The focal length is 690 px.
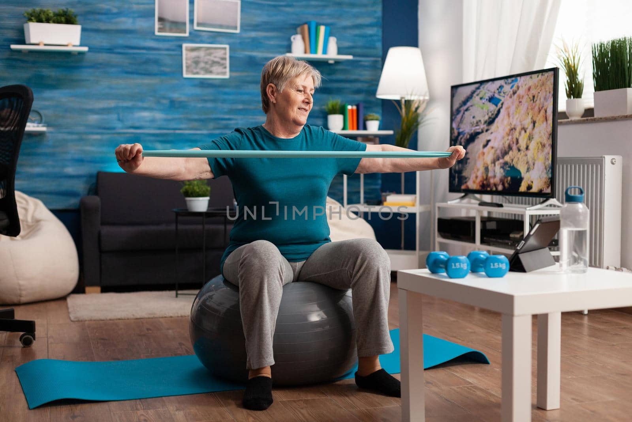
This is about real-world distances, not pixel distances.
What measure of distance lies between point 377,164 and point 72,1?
11.0 feet

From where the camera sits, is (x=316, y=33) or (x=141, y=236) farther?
(x=316, y=33)

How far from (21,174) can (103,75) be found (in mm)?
909

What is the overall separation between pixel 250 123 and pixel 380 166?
2.93 m

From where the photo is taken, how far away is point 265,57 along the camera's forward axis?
527 cm

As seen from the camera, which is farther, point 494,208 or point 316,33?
point 316,33

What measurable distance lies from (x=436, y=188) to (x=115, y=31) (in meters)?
2.62

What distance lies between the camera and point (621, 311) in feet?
11.5

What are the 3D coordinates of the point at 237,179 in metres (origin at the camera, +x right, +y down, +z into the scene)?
(-0.26, -0.11, 2.29)

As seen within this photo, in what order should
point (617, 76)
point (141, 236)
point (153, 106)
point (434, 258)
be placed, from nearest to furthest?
point (434, 258), point (617, 76), point (141, 236), point (153, 106)

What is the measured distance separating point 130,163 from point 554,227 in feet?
3.96

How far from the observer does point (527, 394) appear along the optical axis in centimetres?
145

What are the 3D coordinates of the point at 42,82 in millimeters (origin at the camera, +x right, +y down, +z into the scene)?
(-1928, -906, 4840)

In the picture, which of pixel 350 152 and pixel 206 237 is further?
pixel 206 237

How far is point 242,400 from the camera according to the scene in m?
2.07

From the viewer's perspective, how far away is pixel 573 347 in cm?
274

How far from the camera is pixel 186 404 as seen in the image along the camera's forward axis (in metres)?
2.07

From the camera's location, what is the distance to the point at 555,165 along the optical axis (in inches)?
133

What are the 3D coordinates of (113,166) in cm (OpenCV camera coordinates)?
(-147, -32, 496)

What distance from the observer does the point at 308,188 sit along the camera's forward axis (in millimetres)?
2295

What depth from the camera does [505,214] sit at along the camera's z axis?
4.30 m

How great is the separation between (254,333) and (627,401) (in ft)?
3.77

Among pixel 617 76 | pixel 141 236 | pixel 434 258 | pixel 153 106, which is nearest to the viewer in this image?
pixel 434 258
